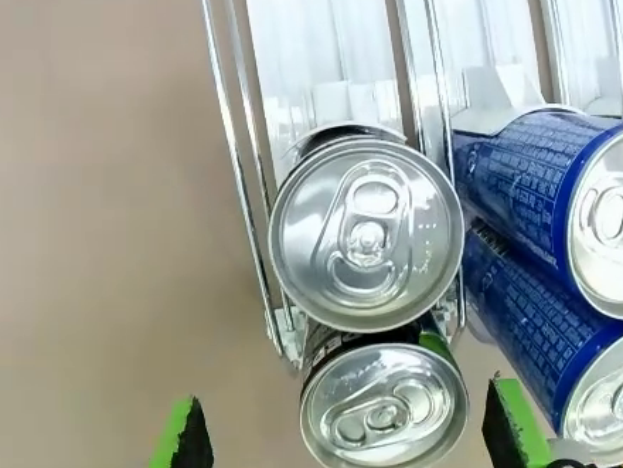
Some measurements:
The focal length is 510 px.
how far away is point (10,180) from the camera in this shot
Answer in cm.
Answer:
approximately 25.7 cm
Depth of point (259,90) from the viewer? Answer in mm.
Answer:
approximately 246 mm
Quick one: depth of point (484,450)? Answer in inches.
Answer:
approximately 11.8 in
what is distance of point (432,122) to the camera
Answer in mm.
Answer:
approximately 244 mm
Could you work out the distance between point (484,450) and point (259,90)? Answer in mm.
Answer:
approximately 258 mm
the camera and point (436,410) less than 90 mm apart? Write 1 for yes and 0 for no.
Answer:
0
